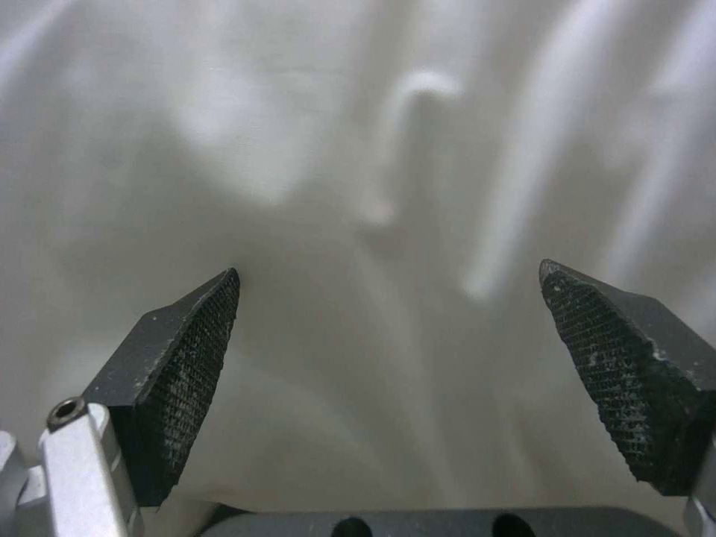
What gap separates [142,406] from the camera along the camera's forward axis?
0.071 m

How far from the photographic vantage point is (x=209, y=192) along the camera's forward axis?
14.8 centimetres

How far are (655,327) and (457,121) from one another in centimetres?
9.0

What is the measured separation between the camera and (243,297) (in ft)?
0.506

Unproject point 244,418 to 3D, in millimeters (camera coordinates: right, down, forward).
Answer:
(-51, 50, 160)

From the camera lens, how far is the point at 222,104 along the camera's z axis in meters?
0.148

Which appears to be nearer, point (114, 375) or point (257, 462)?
point (114, 375)

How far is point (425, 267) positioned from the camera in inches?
6.07

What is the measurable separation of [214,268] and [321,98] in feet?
0.227

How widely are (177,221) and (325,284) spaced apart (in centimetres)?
6.4

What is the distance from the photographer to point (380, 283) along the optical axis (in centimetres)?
15.3

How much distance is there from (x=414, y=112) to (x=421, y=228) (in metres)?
0.035

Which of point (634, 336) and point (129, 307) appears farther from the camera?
point (129, 307)

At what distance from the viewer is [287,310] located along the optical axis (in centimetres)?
15.5

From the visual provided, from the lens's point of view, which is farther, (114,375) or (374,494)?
(374,494)

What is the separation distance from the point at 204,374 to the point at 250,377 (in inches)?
2.36

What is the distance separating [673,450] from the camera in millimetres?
75

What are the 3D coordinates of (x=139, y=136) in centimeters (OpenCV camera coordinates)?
(-9.0, -4.0, 14.7)

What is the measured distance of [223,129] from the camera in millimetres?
148

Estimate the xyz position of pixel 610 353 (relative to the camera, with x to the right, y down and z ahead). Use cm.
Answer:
(6.4, 1.6, 9.2)

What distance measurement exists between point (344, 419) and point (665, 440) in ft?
0.373
